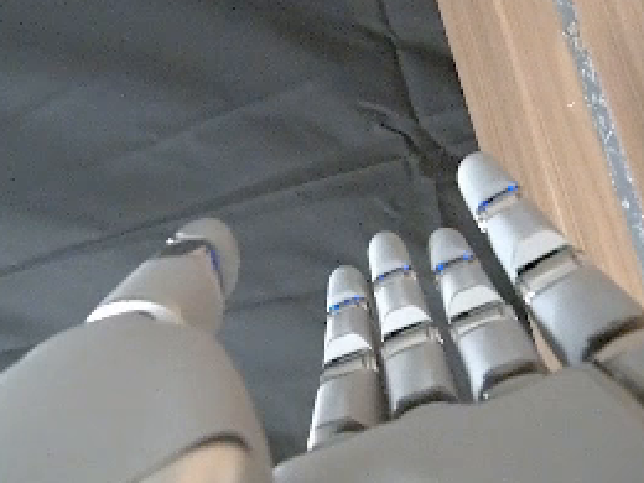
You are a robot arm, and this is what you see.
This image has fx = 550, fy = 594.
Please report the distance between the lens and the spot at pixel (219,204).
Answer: roughly 59.7 cm
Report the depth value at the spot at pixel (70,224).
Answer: roughly 64.0 cm
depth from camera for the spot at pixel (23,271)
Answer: roughly 65.1 cm
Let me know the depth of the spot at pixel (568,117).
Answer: roughly 29.3 cm
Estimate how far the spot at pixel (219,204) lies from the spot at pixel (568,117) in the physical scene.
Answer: roughly 38.8 cm
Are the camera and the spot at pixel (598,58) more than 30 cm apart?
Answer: no
